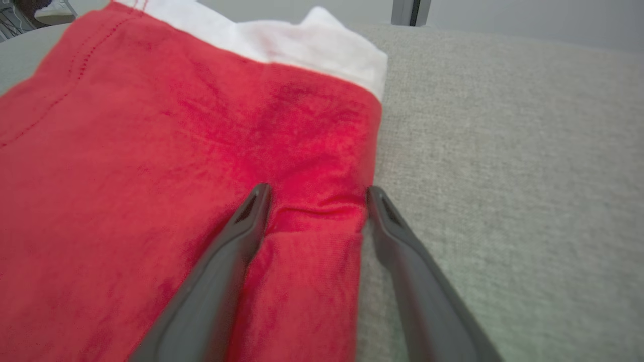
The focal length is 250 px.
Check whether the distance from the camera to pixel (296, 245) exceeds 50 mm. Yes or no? yes
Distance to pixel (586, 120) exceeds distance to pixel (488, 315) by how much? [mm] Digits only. 51
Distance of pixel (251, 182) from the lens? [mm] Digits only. 106
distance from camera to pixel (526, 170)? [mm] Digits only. 105
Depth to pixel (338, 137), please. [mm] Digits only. 93
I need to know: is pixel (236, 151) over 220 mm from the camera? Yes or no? no
